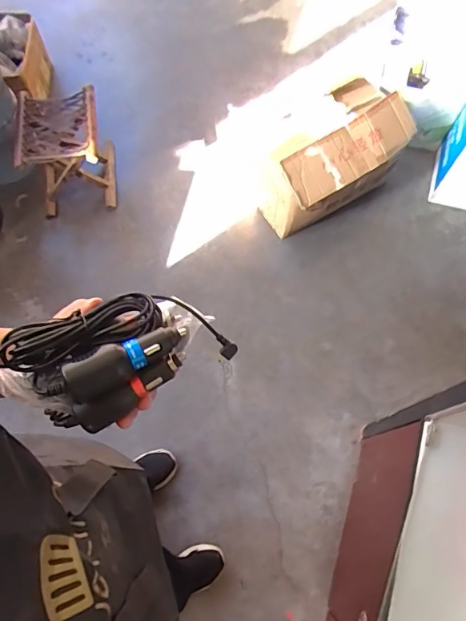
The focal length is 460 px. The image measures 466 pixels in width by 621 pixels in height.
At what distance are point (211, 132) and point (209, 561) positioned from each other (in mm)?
1308

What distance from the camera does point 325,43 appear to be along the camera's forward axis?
1.809 metres

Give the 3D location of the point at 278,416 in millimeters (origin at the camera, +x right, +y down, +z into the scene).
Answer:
(126, 295, 1268)

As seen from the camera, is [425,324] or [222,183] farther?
[222,183]

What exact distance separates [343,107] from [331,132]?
8.8 cm

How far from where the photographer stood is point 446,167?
1.448 metres

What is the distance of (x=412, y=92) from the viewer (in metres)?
1.433

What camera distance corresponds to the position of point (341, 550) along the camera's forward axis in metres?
1.153

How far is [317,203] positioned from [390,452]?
0.698m

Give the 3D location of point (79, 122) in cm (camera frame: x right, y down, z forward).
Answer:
(-45.4, -55.3, 137.5)

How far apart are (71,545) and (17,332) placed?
5.93 inches

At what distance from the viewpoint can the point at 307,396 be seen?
4.194ft

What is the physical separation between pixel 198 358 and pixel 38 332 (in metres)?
0.987

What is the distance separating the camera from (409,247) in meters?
1.459

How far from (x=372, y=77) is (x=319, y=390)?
3.296ft

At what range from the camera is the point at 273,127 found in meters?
1.360

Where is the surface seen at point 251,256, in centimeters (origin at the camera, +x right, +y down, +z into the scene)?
(5.7, -17.4, 149.0)

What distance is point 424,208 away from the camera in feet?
4.915

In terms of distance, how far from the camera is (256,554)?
1.133m

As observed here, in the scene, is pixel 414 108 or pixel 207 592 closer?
pixel 207 592

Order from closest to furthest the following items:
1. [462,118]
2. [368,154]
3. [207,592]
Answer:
[207,592], [368,154], [462,118]

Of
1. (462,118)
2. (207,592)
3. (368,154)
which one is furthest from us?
(462,118)
